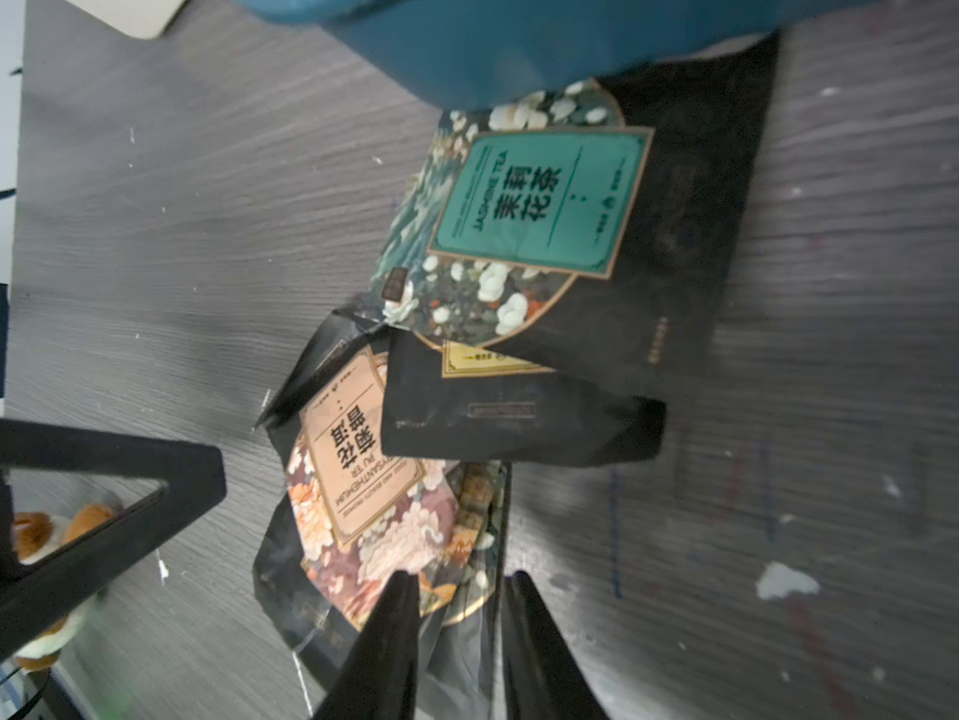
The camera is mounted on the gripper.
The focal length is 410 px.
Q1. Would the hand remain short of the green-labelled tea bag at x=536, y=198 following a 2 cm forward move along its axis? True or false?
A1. true

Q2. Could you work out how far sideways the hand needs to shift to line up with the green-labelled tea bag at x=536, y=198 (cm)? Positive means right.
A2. +1.5

